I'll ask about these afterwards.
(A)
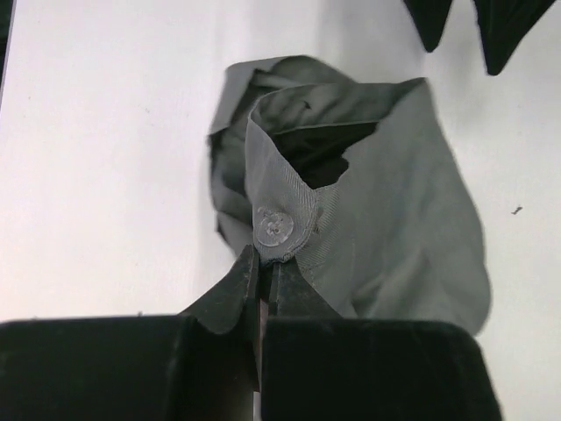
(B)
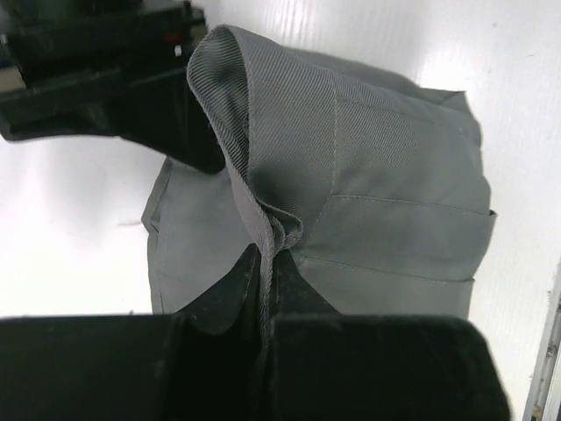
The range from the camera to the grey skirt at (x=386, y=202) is 22.0 centimeters.
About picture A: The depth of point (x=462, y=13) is 38.6 centimeters.
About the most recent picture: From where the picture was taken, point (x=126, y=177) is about 24.8 centimeters away.
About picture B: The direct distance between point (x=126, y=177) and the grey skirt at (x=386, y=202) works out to 18.3 centimeters.
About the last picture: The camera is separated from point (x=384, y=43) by 23.2 centimeters.
